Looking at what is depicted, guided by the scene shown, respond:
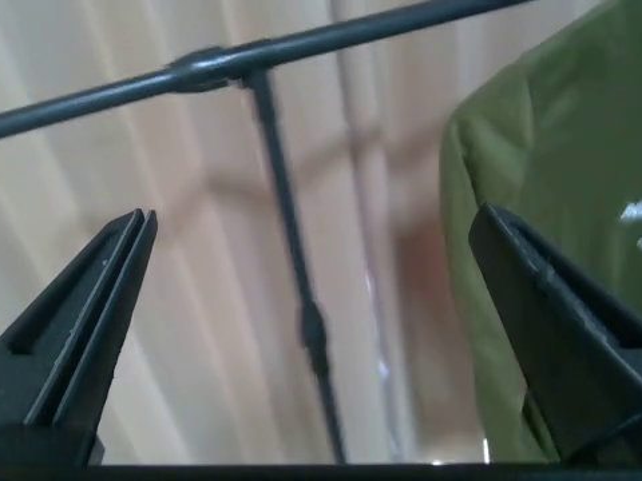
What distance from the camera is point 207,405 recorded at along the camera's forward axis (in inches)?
31.54

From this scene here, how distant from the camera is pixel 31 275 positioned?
0.596m

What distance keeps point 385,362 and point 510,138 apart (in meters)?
0.550

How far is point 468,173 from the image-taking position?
379 millimetres

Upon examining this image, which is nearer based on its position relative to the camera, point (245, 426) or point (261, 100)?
point (261, 100)

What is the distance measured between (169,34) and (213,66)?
9.24 inches

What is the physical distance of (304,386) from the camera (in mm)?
884

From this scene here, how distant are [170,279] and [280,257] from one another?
18.4 centimetres

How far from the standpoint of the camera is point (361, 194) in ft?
2.155

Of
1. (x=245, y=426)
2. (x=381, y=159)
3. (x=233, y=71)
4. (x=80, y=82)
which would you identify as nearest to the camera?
(x=233, y=71)

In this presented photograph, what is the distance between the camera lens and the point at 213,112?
574 millimetres

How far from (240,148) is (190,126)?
85mm

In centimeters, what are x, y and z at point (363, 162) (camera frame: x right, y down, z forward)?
(5.7, -11.3, 64.2)

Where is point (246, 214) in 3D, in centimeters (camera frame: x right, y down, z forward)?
(-11.6, -4.0, 66.4)

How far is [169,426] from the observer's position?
765 mm

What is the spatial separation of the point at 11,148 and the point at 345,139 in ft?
1.410

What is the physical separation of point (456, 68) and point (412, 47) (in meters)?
0.091

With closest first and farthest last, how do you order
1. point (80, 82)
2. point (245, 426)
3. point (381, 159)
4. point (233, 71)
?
point (233, 71) < point (80, 82) < point (381, 159) < point (245, 426)

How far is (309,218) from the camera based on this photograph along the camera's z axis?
706 millimetres

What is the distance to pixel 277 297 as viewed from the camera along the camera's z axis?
0.758m

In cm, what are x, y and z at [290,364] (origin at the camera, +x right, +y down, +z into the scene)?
(-6.1, 23.5, 83.4)

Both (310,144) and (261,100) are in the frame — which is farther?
(310,144)

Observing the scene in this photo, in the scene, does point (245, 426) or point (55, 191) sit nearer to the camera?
point (55, 191)
